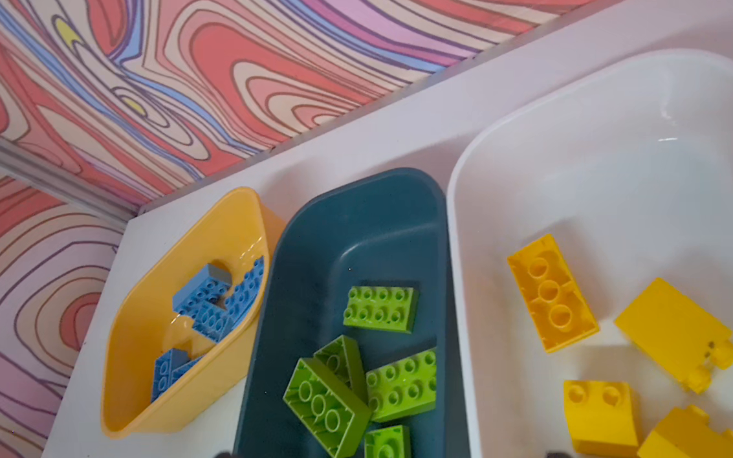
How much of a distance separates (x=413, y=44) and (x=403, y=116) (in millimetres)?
70

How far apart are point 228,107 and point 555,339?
1.581ft

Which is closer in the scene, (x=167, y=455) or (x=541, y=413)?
(x=541, y=413)

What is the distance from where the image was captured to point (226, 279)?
50.5 centimetres

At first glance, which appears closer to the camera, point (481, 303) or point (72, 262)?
point (481, 303)

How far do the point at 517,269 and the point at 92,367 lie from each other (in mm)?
633

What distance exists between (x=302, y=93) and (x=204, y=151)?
0.210 m

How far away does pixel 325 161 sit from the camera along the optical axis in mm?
504

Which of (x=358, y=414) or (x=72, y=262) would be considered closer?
(x=358, y=414)

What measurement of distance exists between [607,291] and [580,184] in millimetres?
74

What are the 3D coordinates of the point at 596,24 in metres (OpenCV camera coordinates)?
(0.188, -0.157, 0.348)

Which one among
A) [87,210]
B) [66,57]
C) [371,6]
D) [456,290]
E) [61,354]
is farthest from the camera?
[87,210]

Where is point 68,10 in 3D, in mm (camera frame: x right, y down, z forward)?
(-319, -221, 483)

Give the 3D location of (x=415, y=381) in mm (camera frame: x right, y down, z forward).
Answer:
(33, 96, 290)

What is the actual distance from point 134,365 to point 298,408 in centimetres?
27.7

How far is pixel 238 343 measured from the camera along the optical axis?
0.374 meters

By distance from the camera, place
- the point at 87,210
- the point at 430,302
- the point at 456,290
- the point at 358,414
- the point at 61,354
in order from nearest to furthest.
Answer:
the point at 456,290, the point at 358,414, the point at 430,302, the point at 61,354, the point at 87,210

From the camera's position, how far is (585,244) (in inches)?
10.92

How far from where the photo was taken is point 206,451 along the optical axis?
424 millimetres

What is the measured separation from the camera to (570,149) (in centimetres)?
28.9

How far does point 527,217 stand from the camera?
309 millimetres

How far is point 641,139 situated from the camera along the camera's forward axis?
0.895 feet

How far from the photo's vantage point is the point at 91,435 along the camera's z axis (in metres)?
0.572
